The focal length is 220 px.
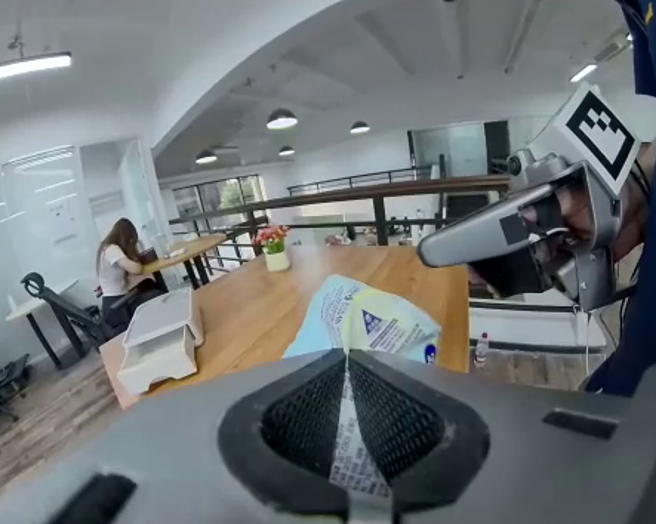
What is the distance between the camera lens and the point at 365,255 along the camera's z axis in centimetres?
91.7

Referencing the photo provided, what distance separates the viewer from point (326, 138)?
20.465 feet

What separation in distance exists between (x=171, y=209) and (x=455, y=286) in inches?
273.51

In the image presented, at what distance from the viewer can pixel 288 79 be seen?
3878 millimetres

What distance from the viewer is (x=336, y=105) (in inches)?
223.20

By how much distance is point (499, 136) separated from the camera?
4.75 metres

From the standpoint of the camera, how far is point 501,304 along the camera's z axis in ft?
3.77

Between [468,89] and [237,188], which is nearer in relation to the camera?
[468,89]

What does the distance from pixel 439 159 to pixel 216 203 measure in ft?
22.46

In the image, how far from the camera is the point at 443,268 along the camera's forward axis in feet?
2.21

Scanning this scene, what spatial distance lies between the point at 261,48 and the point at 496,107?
6300mm

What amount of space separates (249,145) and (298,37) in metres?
5.26

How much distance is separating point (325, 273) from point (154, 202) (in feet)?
11.38

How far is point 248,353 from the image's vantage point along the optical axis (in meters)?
0.50

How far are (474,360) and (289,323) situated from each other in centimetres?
111.5

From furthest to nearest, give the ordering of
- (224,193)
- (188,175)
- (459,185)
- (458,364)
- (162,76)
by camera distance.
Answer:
(224,193) > (188,175) > (162,76) > (459,185) > (458,364)

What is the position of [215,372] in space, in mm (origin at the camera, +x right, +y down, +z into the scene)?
(-254, 251, 458)

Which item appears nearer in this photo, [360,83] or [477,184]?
[477,184]

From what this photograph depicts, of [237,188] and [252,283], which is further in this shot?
[237,188]

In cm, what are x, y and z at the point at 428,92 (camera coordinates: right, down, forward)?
(266.5, -453.3, 465.7)

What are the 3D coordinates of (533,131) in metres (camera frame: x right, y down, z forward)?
(5.562, -3.472, 4.021)

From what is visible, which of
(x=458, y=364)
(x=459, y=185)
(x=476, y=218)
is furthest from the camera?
(x=459, y=185)

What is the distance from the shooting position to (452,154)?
552.6 centimetres
